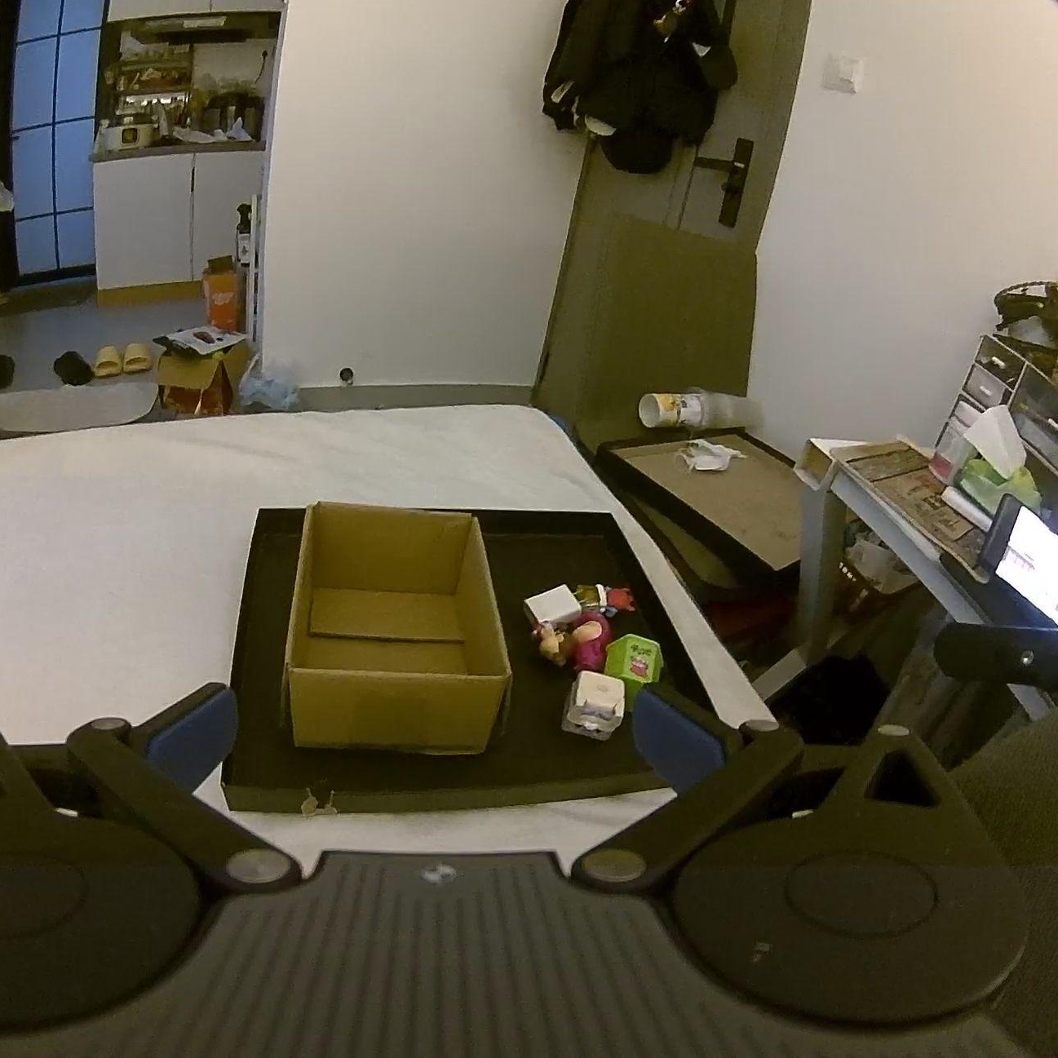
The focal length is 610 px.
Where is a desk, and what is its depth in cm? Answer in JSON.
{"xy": [936, 520], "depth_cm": 42.6}
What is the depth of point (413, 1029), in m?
0.038
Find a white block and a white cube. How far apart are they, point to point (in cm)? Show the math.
White block: at (552, 606), depth ≈ 57.1 cm
White cube: at (597, 704), depth ≈ 46.1 cm
Offset in the image plane ≈ 7.0 cm
Depth offset = 57.1 − 46.1 = 11.0 cm
Straight-line distance = √(offset in the image plane² + depth offset²) = √(7.0² + 11.0²) = 13.0 cm
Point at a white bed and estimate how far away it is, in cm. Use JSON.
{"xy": [38, 553], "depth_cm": 56.5}
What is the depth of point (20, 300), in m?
2.391
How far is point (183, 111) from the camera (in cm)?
216.0
